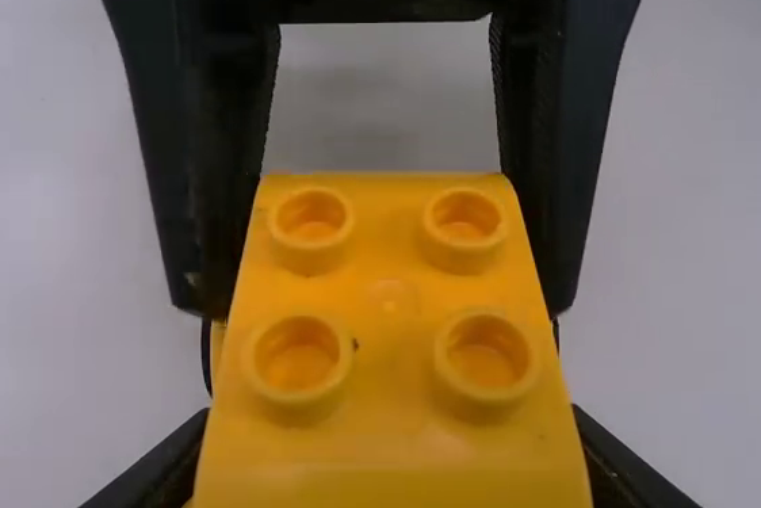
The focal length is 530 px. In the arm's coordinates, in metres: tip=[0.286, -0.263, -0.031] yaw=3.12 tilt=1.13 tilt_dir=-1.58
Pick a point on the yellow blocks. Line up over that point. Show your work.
Yellow blocks: pixel (394, 497)
Going straight down, the gripper lands at: (392, 436)
Error right in the picture: about 0.001 m
Error up in the picture: about -0.021 m
Picture right, in the arm's axes = (cos(yaw), sin(yaw)) = (cos(3.12), sin(3.12)) = (-1.000, 0.022)
Picture up, in the arm's axes = (-sin(yaw), cos(yaw)) = (-0.022, -1.000)
Move = error right * picture right + error up * picture up = 0.001 * (-1.000, 0.022) + (-0.021) * (-0.022, -1.000) = (-0.001, 0.021) m
Goal = tip + move = (0.286, -0.263) + (-0.001, 0.021) = (0.285, -0.242) m
Length of the move = sqrt((-0.001)^2 + 0.021^2) = 0.021 m
Lined up already (within 0.02 m)? 0.021 >= 0.02, so no
